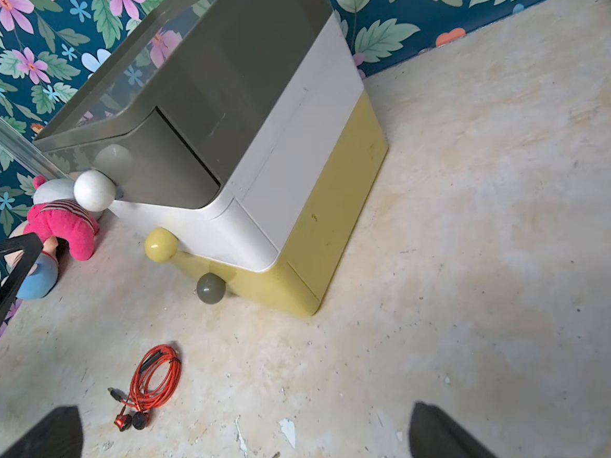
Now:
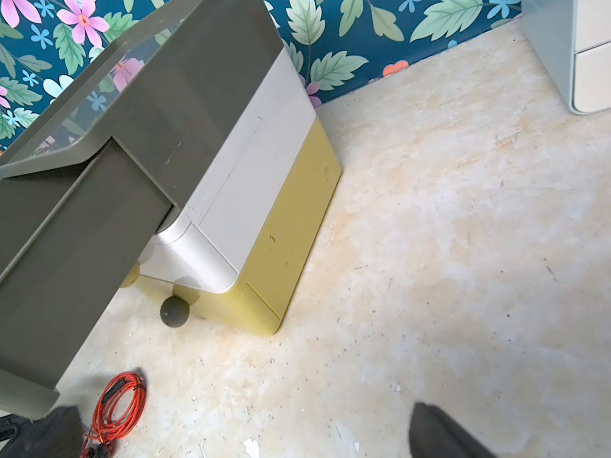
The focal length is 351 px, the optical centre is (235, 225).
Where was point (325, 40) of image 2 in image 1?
[373, 7]
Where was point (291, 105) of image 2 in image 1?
[337, 77]
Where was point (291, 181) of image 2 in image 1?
[336, 158]
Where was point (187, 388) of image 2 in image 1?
[222, 364]
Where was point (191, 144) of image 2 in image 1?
[235, 117]
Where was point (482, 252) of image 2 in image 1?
[549, 239]
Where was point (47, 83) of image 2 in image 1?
[85, 57]
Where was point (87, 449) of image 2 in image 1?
[125, 415]
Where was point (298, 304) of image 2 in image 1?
[338, 286]
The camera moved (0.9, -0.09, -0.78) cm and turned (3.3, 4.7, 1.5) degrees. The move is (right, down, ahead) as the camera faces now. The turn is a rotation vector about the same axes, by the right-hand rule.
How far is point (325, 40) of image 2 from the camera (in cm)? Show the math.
In image 1: (373, 7)
Lens distortion: small, but non-square pixels can throw off triangulation
Depth ≈ 47.4 cm
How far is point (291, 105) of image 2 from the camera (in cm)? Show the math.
In image 1: (337, 77)
Lens distortion: small, but non-square pixels can throw off triangulation
Depth ≈ 31.2 cm
